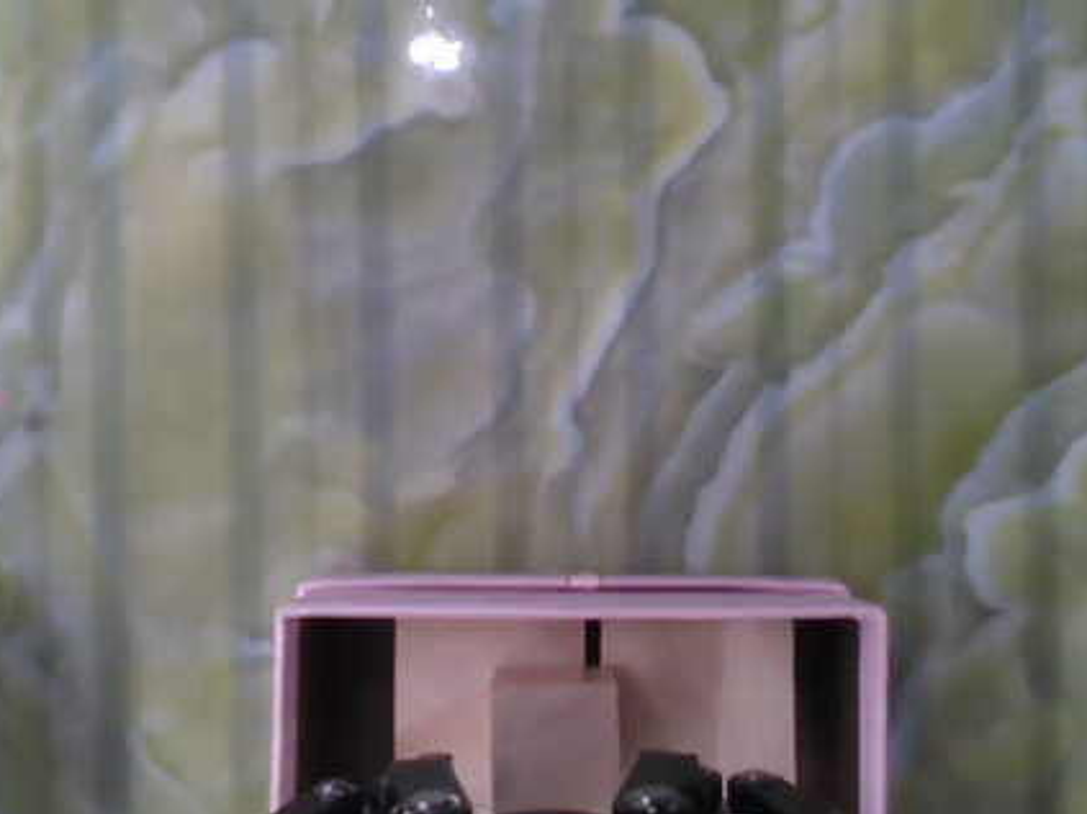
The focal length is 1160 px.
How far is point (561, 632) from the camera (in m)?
0.291
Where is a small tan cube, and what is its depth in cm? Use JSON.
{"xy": [558, 735], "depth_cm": 26.6}
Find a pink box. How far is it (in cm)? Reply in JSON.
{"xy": [571, 609], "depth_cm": 27.8}
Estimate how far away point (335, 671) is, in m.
0.298
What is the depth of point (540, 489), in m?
0.349
